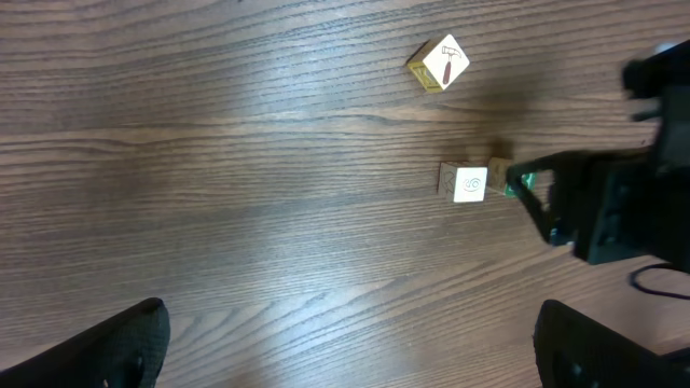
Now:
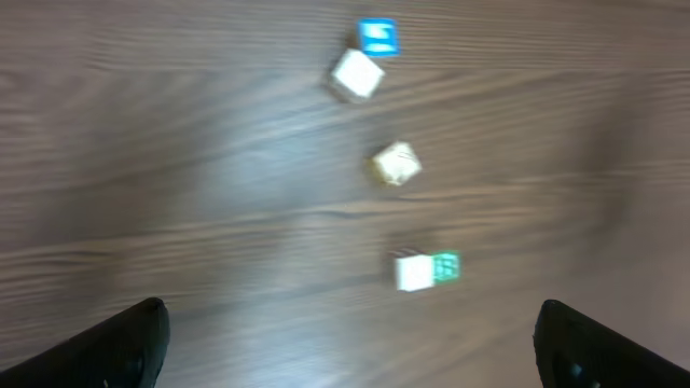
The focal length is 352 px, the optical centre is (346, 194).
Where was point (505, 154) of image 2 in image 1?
[571, 63]
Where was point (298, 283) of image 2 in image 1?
[332, 191]
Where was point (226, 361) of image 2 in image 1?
[258, 264]
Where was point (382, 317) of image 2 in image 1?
[418, 233]
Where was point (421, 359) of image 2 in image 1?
[453, 279]
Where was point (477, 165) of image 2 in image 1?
[538, 74]
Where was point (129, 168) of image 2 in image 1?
[154, 51]
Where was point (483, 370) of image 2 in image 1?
[516, 295]
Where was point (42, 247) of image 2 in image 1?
[69, 133]
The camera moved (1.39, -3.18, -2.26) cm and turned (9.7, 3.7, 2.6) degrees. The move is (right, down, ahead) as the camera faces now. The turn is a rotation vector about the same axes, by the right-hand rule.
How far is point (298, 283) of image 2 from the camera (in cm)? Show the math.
Same point in image 1: (332, 191)
Lens distortion: small
Without the rotation = (332, 191) rotated by (-9.7, -3.7, -2.6) degrees = (310, 252)
Disparity in y = 252 - 283 = -31 px
Pixels from centre = 252 - 194 = 58 px
Depth = (focal length × move down - pixels from centre × move ahead) / disparity = (352 × (-3.18) - 58 × (-2.26)) / (-31) = (-1119.36 - (-131.08)) / (-31) = -988.28 / (-31) = 31.9 cm
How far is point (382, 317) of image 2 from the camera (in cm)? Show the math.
Same point in image 1: (418, 233)
Lens distortion: small
Without the rotation = (418, 233) rotated by (-9.7, -3.7, -2.6) degrees = (400, 291)
Disparity in y = 291 - 317 = -26 px
Pixels from centre = 291 - 194 = 97 px
Depth = (focal length × move down - pixels from centre × move ahead) / disparity = (352 × (-3.18) - 97 × (-2.26)) / (-26) = (-1119.36 - (-219.22)) / (-26) = -900.14 / (-26) = 34.6 cm
